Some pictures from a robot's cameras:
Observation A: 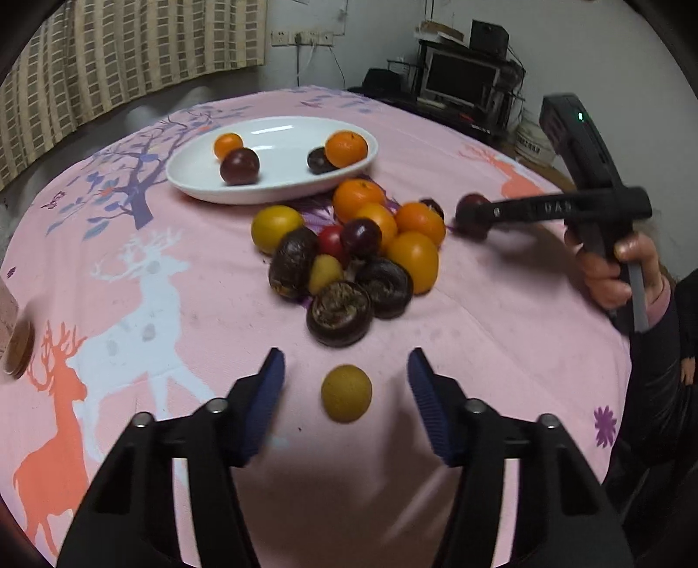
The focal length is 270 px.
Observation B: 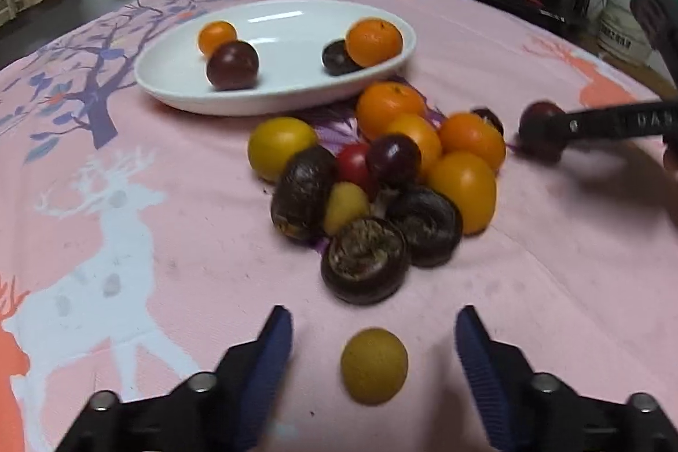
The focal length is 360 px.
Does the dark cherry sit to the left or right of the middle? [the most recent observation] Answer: left
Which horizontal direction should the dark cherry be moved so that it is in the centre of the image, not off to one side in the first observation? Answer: right
